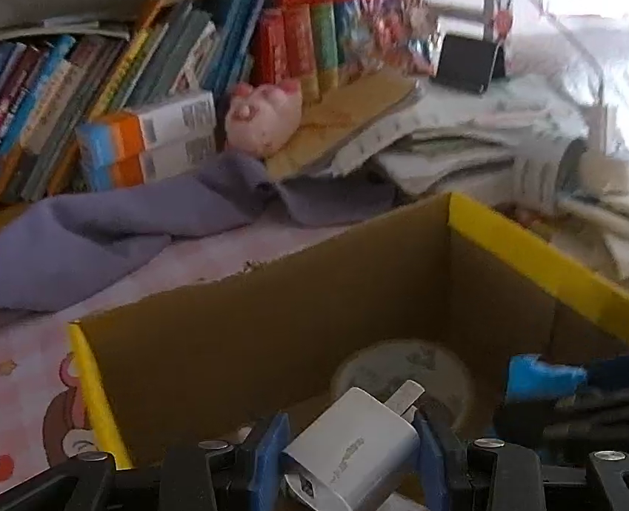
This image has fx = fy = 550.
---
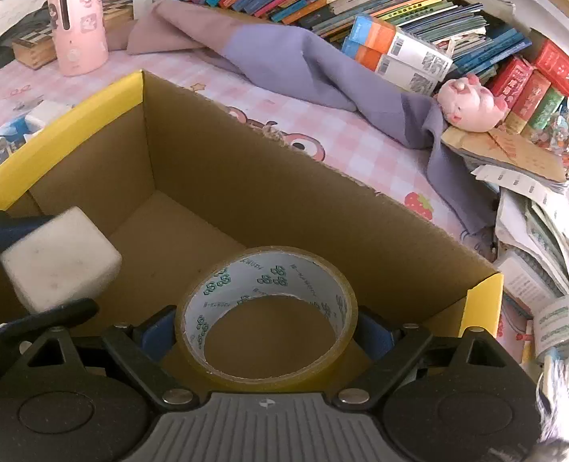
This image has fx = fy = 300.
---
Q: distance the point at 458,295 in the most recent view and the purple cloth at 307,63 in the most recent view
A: 0.345m
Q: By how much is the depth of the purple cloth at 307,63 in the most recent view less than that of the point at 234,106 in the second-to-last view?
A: 0.228m
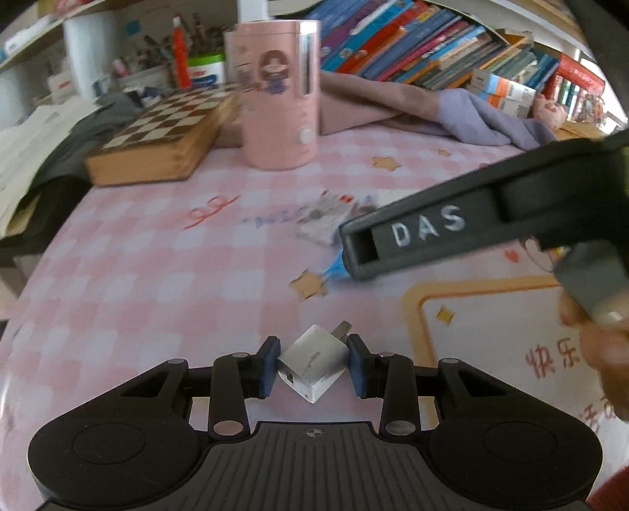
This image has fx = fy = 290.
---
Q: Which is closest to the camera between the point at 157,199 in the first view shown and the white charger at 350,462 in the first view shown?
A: the white charger at 350,462 in the first view shown
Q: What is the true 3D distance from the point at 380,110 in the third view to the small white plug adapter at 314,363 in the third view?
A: 0.395m
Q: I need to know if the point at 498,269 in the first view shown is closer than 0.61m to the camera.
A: yes
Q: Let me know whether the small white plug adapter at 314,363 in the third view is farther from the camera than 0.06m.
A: yes
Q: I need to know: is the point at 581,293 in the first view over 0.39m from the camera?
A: no
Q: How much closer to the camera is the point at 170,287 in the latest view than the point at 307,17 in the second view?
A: 0.219m
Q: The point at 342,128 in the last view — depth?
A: 0.377m
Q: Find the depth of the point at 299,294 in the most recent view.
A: 0.201m
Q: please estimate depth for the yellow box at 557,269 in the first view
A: 0.273m
